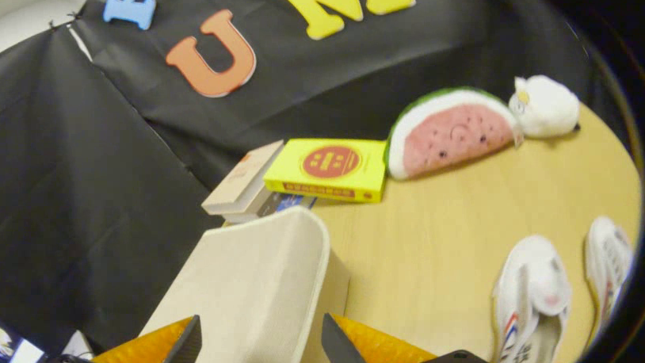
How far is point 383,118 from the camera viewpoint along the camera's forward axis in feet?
2.427

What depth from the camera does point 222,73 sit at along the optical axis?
72.8cm

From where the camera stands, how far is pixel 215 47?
670mm

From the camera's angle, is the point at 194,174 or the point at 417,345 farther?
the point at 194,174

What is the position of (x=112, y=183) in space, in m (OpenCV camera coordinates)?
(-0.788, -0.012, 0.734)

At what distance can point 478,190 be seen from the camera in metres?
0.407

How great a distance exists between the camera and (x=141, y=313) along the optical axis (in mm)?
699

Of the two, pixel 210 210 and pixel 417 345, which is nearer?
pixel 417 345

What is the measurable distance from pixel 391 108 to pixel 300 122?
0.293 meters

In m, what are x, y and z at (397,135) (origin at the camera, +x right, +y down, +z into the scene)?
(0.152, -0.106, 0.486)

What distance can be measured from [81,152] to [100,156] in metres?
0.089

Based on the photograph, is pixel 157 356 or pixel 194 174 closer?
pixel 157 356

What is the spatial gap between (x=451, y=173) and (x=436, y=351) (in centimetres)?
37.7

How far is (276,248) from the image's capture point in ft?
0.876

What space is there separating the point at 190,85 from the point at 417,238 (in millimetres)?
876

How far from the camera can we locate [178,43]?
0.659m

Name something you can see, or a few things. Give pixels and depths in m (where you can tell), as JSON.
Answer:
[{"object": "lit screen", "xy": [1, 346]}, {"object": "yellow book", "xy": [329, 168], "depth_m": 0.548}, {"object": "small white plush", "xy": [544, 107]}, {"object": "wooden table", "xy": [441, 247], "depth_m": 0.348}, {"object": "watermelon-slice plush", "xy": [449, 132], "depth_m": 0.431}, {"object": "cream fabric storage box", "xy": [251, 303]}]

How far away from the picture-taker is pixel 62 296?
46.6 cm
